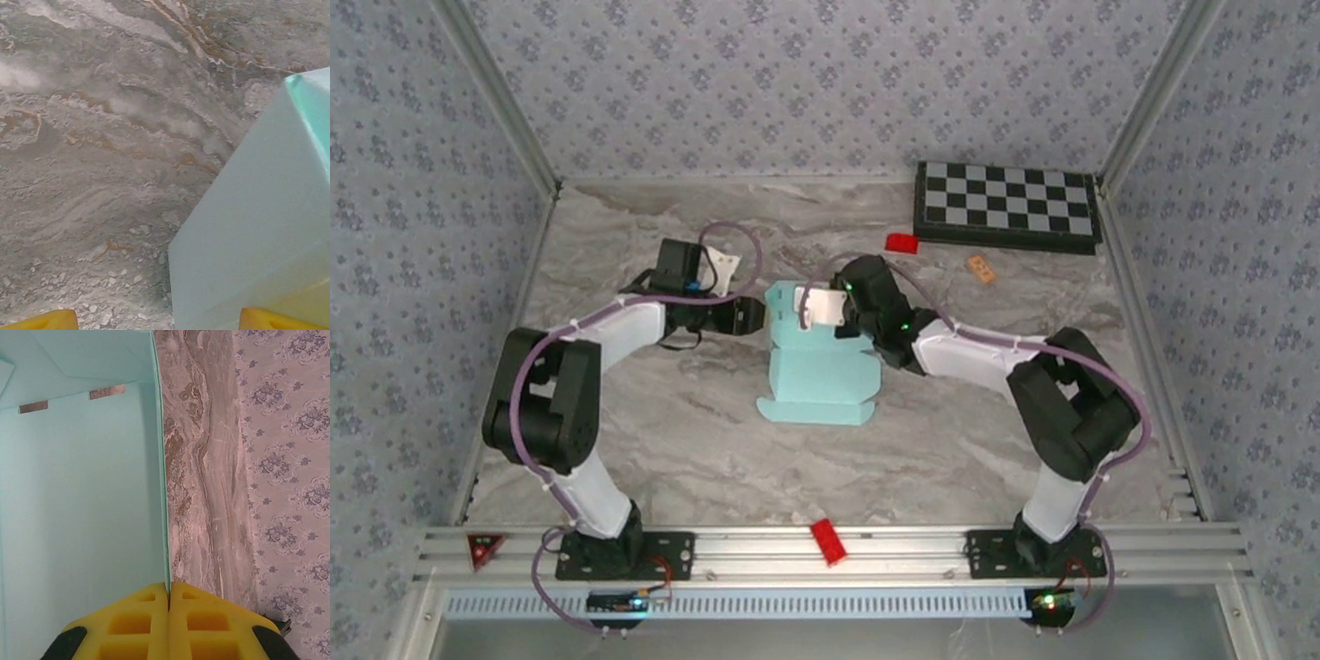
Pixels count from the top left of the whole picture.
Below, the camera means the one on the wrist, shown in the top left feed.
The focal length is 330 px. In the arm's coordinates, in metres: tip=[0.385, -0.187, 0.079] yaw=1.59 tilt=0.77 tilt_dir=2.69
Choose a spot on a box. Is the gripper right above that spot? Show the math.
Box: at (284, 238)
Going straight down, the gripper lands at: (102, 310)
Error right in the picture ≈ 0.021 m
Error up in the picture ≈ 0.024 m
Picture right, in the arm's axes = (cos(yaw), sin(yaw)) = (cos(1.59), sin(1.59)) = (-0.019, 1.000)
Picture up, in the arm's axes = (-sin(yaw), cos(yaw)) = (-1.000, -0.019)
Move = error right * picture right + error up * picture up = 0.021 * (-0.019, 1.000) + 0.024 * (-1.000, -0.019) = (-0.024, 0.021) m
Goal = tip + move = (0.385, -0.187) + (-0.024, 0.021) = (0.361, -0.166) m
Distance to move = sqrt((-0.024)^2 + 0.021^2) = 0.032 m
Lined up (within 0.02 m)? 0.032 >= 0.02, so no
